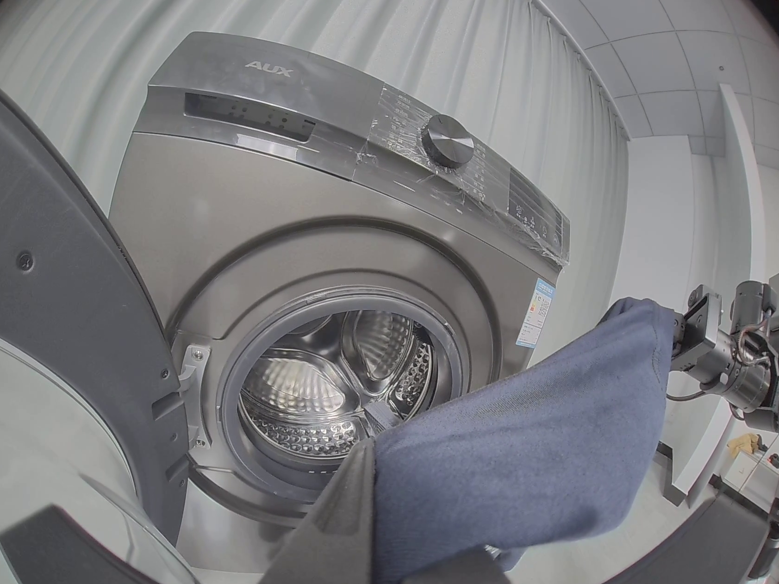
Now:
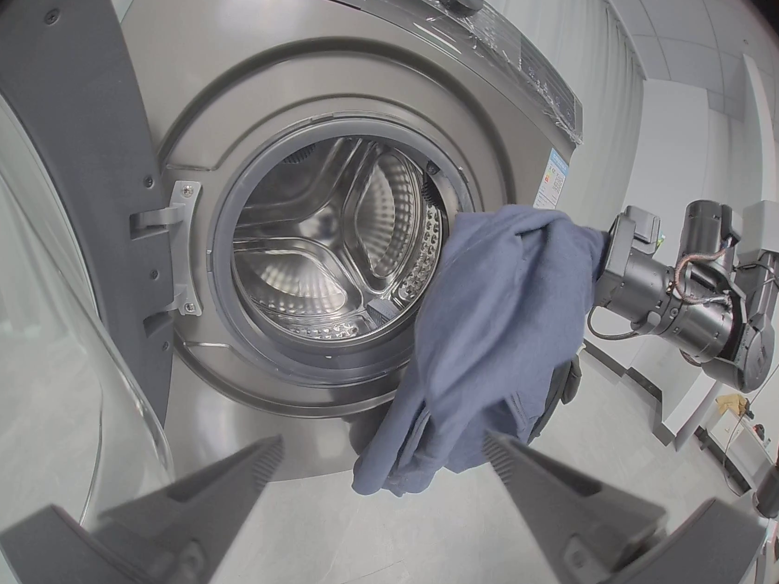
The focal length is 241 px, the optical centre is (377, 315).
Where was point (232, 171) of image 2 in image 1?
[238, 343]
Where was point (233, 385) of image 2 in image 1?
[235, 500]
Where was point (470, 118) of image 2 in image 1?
[458, 274]
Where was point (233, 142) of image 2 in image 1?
[239, 316]
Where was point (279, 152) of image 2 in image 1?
[280, 329]
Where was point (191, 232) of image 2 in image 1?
[202, 386]
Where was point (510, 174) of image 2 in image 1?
[496, 315]
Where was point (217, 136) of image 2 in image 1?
[223, 309]
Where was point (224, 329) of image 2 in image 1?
[229, 458]
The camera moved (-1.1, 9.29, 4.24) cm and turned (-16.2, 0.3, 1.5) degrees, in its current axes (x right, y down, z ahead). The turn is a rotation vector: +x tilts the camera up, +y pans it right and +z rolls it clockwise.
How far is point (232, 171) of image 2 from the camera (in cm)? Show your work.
In image 1: (238, 343)
Lens distortion: too large to triangulate
Depth ≈ 16.7 cm
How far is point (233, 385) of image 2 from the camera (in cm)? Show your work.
In image 1: (235, 500)
Lens distortion: too large to triangulate
Depth ≈ 27.1 cm
